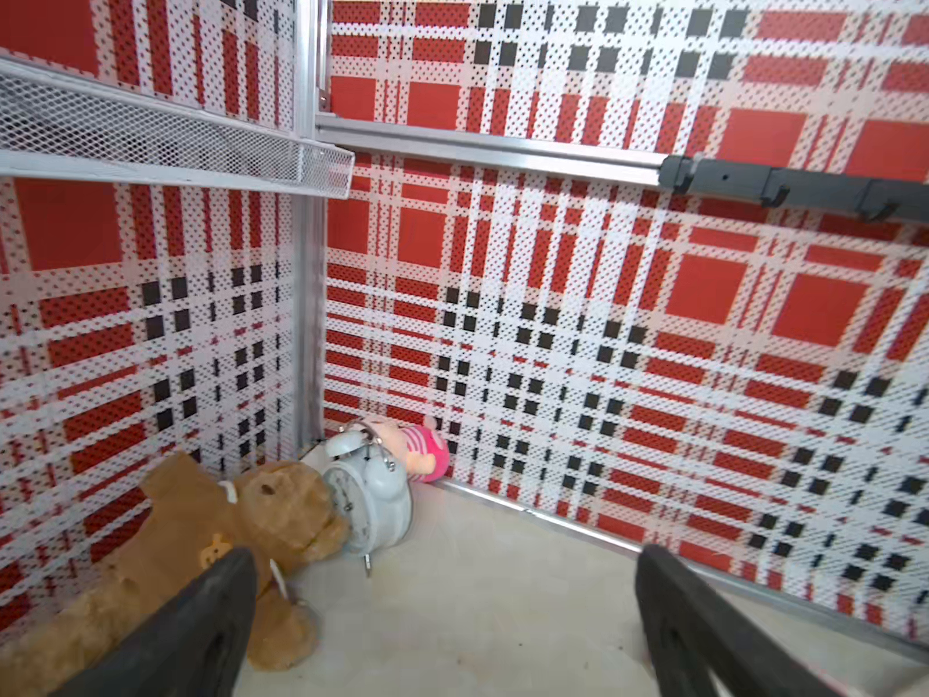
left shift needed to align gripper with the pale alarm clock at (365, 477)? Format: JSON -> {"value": true}
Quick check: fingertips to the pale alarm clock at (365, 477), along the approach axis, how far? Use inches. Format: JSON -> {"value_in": 9.9}
